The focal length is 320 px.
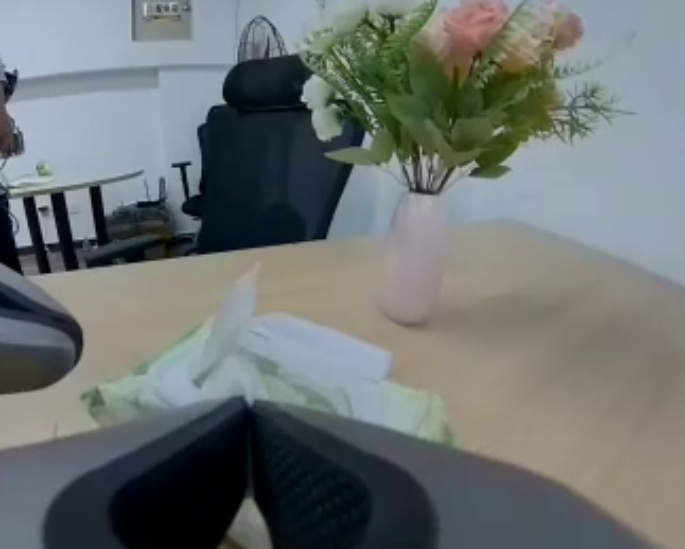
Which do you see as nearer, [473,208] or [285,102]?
[285,102]

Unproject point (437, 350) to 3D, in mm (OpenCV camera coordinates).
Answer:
(86, 67, 288)

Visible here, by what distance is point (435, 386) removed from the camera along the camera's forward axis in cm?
24.6

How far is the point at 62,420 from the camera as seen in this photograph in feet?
0.504

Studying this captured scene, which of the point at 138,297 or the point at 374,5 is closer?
the point at 374,5

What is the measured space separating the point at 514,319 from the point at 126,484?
374 mm

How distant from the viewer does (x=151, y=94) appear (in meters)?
1.922

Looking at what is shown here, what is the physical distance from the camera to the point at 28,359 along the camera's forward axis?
0.247 feet

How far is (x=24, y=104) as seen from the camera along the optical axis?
1410 millimetres

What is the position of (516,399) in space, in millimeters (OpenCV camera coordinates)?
(136, 95, 237)

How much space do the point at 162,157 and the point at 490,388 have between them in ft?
8.727

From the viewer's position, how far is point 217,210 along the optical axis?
0.900 meters

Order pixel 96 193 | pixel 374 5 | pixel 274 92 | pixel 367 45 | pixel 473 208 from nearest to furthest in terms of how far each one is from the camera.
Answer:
1. pixel 374 5
2. pixel 367 45
3. pixel 274 92
4. pixel 473 208
5. pixel 96 193

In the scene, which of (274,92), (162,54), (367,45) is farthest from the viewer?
(162,54)

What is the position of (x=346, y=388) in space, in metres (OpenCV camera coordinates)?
(0.003, 0.053, 0.148)

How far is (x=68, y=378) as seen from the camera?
18.6 cm

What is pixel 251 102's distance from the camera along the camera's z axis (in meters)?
0.806

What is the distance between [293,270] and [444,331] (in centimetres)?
19.8

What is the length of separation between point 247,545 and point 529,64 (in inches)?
12.13

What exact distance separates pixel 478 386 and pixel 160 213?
253.3 cm

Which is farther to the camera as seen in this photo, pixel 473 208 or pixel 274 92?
pixel 473 208

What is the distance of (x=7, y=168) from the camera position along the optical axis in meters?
1.508

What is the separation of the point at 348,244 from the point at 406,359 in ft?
0.896
